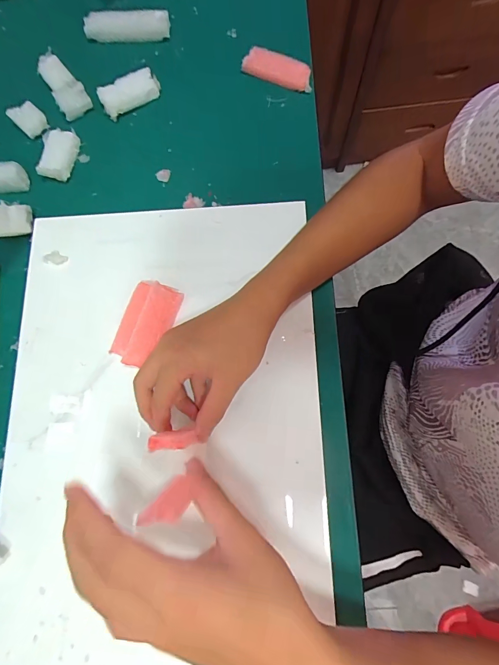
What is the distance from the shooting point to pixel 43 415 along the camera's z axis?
0.343 meters

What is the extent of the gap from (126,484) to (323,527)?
7.08 inches

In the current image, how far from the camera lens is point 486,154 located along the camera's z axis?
26.7cm

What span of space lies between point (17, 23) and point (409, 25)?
731 millimetres

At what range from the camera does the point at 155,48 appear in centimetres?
44.1

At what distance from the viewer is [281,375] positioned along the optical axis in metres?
0.340

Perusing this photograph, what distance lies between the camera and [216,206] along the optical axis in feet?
1.264

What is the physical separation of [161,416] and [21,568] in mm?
195

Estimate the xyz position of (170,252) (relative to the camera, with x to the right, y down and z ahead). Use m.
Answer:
(-0.084, -0.084, 0.378)

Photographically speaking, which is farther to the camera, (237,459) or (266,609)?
(237,459)

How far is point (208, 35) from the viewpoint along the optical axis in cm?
44.5

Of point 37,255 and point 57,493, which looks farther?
point 37,255

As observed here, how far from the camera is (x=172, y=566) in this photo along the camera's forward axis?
185 millimetres

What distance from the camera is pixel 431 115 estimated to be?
3.259ft

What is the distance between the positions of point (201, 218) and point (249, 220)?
5.1 cm

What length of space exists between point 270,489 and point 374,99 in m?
1.001

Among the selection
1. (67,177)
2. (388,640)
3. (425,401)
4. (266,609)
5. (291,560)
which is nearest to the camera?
(266,609)

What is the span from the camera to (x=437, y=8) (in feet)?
2.367

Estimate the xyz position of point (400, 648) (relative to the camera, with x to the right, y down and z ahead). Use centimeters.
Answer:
(9.3, 19.4, 21.9)

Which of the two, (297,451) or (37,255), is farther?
(37,255)

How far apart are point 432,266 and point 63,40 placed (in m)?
0.577

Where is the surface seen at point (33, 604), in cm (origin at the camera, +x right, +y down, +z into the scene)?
(-18.6, 23.4, 30.7)

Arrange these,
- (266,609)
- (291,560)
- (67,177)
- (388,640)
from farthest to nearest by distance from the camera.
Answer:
(67,177)
(291,560)
(388,640)
(266,609)
